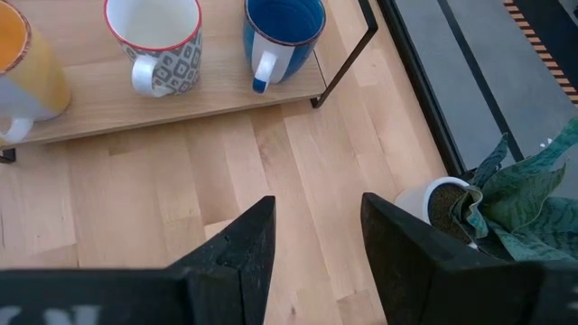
Which is closer to where the photo was taken from, the spot at <284, 303> or the spot at <407, 127>?
Answer: I'd say the spot at <284, 303>.
How far would I have to move to get from the spot at <407, 127> to the spot at <130, 183> in a straight line?
Answer: 16.0 inches or so.
Give the depth of the spot at <164, 255> relative to the camera.
Answer: About 13.3 inches from the camera.
Find the distance between the spot at <164, 255> and the spot at <283, 78>.
Answer: Roughly 10.0 inches.
